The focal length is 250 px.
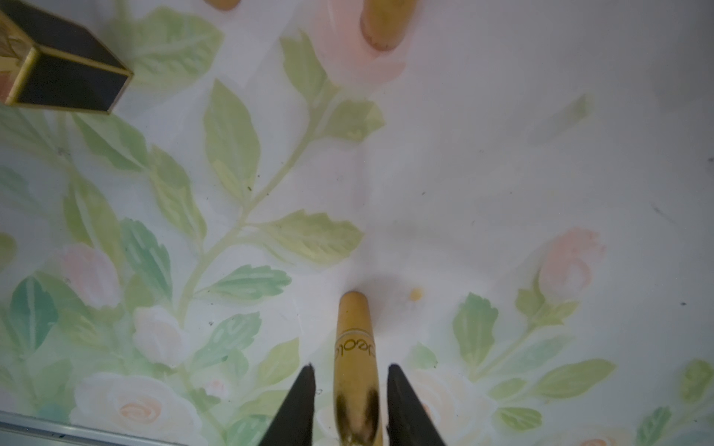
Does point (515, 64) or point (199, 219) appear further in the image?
point (199, 219)

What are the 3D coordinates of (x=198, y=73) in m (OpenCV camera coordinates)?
(-0.067, -0.066, 0.110)

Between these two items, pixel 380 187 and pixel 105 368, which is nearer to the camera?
pixel 380 187

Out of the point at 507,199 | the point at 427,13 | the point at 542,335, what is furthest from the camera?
the point at 542,335

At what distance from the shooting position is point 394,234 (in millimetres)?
137

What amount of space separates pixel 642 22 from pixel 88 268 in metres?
0.293

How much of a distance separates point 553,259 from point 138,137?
226mm

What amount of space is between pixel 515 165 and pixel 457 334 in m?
0.100

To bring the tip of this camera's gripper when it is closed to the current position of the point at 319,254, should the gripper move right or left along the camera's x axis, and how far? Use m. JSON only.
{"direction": "left", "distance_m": 0.018}

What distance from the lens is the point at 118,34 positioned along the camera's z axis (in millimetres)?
105

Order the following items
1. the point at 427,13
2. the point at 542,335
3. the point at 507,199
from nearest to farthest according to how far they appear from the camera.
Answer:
the point at 427,13, the point at 507,199, the point at 542,335

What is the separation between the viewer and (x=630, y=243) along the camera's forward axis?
141mm

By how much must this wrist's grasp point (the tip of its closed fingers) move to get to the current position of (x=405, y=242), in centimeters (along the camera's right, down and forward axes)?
(3.0, -4.6, 4.3)

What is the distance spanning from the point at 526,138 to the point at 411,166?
0.056 m

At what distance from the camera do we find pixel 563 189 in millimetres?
130

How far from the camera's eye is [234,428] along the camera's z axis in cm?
18.8

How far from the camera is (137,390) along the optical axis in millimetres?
174

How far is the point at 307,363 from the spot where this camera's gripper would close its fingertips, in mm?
83

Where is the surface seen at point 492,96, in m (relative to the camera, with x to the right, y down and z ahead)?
(0.065, -0.059, 0.114)

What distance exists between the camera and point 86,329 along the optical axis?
156 mm

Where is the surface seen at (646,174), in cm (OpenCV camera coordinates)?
(15.1, -2.8, 12.8)

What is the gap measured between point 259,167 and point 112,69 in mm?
65

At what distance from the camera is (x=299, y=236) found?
136 mm

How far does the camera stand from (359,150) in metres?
0.122

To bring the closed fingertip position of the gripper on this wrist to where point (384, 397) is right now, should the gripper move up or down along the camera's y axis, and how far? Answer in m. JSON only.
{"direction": "down", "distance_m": 0.057}

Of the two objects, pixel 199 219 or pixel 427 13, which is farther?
pixel 199 219

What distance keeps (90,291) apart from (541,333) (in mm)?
278
